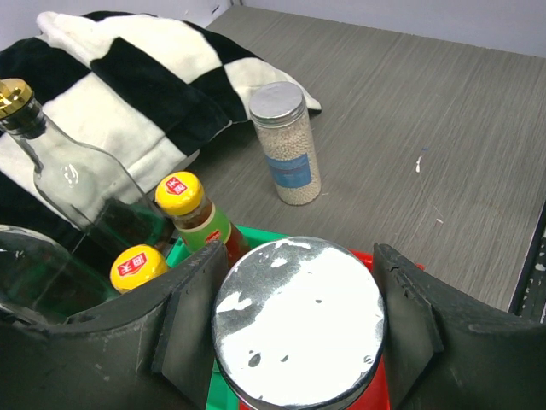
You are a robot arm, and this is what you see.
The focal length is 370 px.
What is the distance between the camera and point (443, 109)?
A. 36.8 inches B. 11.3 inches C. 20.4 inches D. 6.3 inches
C
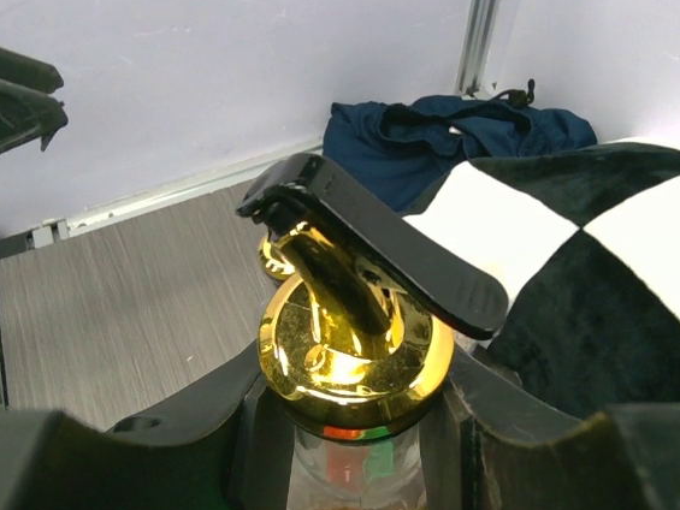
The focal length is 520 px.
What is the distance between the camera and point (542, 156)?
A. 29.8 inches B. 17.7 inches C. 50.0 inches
B
